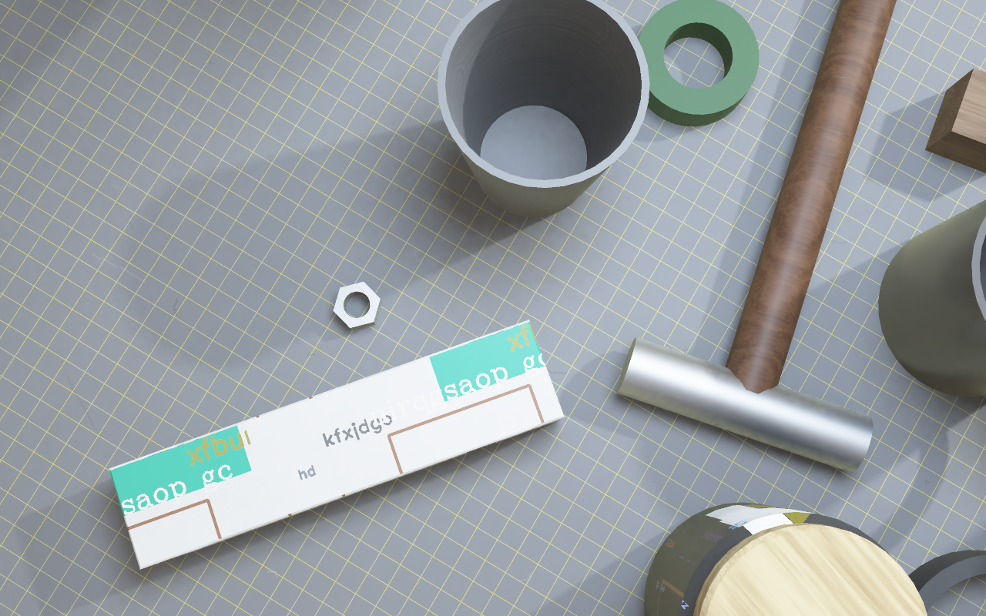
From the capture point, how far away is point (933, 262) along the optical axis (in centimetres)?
46.8

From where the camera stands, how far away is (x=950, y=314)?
45.2 centimetres

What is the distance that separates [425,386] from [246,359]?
95 mm

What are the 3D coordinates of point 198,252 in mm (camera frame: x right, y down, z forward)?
(-138, -26, 534)

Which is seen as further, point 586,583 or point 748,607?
point 586,583

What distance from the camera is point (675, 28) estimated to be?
52.8cm

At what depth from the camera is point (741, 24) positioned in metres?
0.529

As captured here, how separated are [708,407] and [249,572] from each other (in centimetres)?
21.9

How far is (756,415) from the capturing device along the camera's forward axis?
0.498m

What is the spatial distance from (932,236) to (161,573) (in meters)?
0.372

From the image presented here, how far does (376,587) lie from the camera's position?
0.514m

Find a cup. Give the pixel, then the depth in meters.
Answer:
(541,98), 0.530 meters

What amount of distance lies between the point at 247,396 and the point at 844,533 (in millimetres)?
271

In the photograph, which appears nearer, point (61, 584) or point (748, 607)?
point (748, 607)

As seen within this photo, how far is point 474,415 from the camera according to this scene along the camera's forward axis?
1.594ft

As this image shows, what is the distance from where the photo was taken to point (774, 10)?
54.9 centimetres

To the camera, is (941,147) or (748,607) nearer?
(748,607)

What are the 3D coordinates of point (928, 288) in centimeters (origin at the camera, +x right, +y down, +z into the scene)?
(18.0, -0.8, 46.9)

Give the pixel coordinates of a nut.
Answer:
[352, 292]
